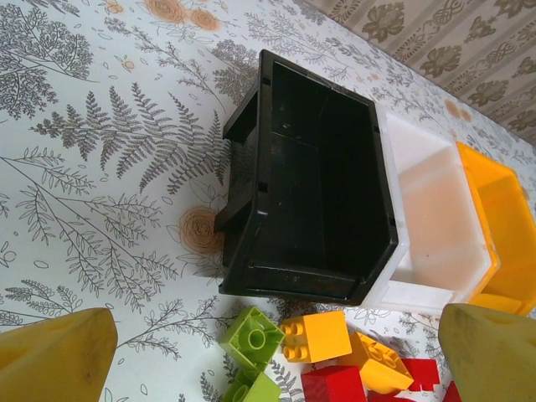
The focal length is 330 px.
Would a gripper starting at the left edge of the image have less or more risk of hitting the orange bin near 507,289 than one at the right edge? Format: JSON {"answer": "less"}
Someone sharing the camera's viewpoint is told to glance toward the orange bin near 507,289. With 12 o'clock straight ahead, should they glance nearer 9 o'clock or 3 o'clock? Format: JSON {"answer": "3 o'clock"}
